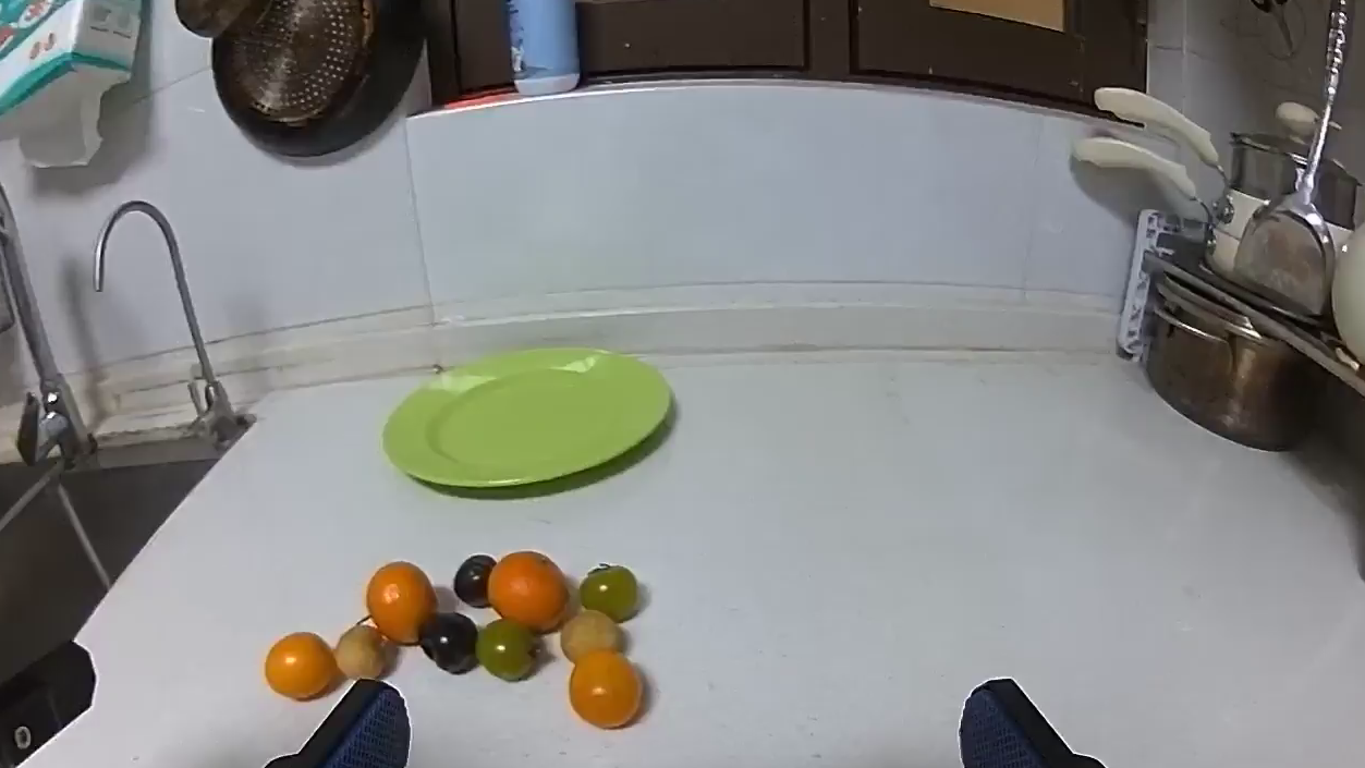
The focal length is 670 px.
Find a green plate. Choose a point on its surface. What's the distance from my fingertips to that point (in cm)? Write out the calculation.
Where the fingertips would meet: at (690, 668), depth: about 12.9 cm
Green plate: at (533, 415), depth: about 51.0 cm
Forward = object depth - fingertip depth = 51.0 - 12.9 = 38.1 cm
Right of the fingertips: about -11.8 cm
Down from the fingertips: about -8.9 cm
Straight-line distance = sqrt(forward^2 + right^2 + down^2) = sqrt(38.1^2 + (-11.8)^2 + (-8.9)^2) = 40.9 cm
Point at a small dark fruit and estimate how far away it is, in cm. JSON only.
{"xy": [472, 577], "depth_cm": 32.6}
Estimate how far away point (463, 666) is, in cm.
29.3
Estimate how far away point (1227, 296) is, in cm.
42.0
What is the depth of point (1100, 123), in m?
0.501
